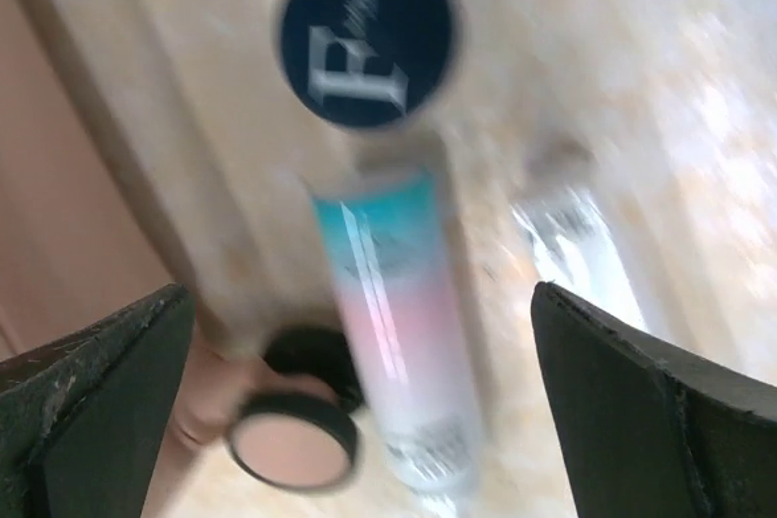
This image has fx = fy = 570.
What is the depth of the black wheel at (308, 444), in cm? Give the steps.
Real size ≈ 5.1 cm
Edge pixels: (233, 426), (356, 456)
Size in pixels = √((356 − 233)² + (456 − 426)²) = 127 px
Distance = focal length × real size ÷ size in pixels = 570 × 5.1 ÷ 127 = 22.9 cm
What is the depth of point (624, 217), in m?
0.21
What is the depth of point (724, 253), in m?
0.21
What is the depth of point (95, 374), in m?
0.10
